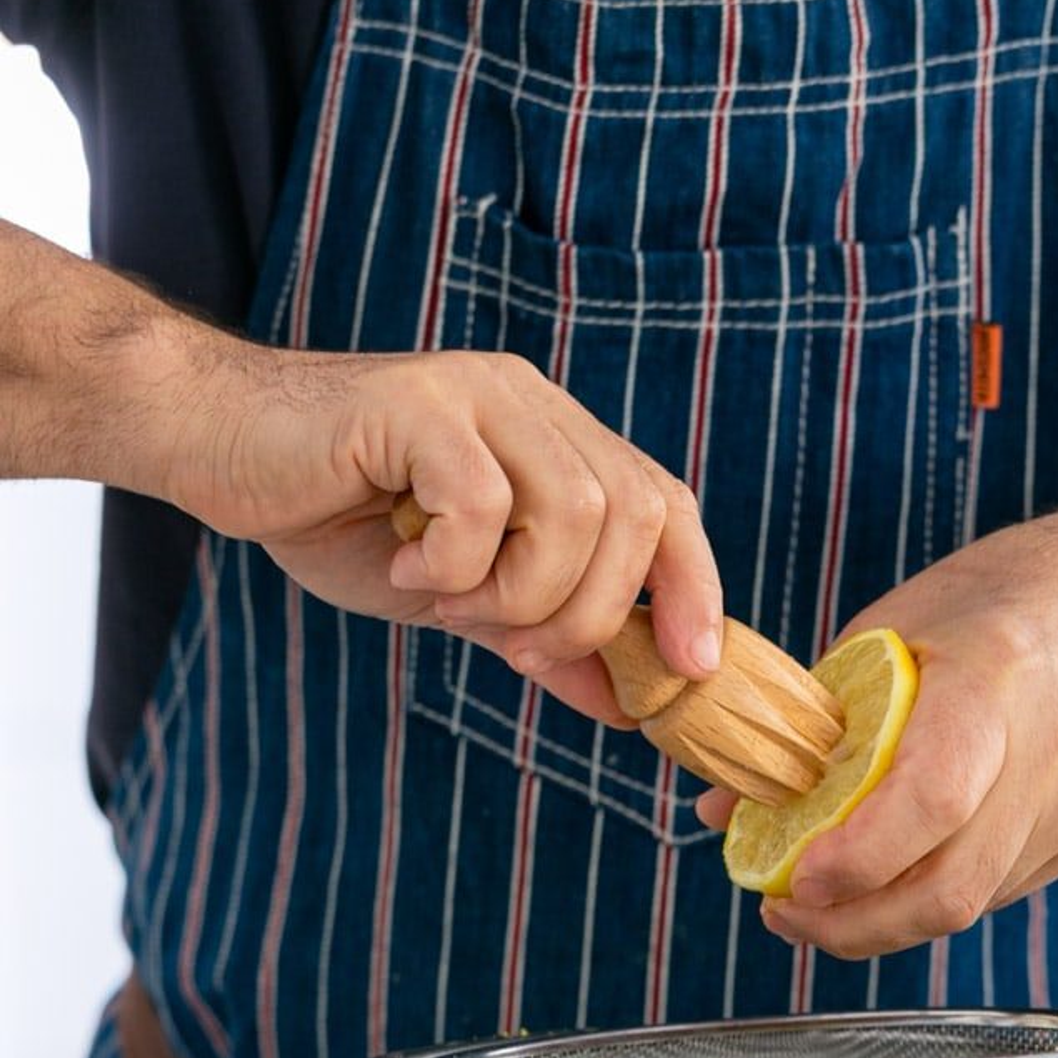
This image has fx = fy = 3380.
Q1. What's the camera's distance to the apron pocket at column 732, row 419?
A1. Approx. 1039 millimetres.

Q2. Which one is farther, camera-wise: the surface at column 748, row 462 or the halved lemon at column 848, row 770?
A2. The surface at column 748, row 462.

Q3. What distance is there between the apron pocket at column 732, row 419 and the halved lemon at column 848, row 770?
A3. Approx. 216 millimetres.

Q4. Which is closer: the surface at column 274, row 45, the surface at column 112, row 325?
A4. The surface at column 112, row 325.

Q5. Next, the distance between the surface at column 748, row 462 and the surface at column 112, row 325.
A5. Approx. 235 millimetres.

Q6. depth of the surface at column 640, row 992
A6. Approx. 1055 millimetres.

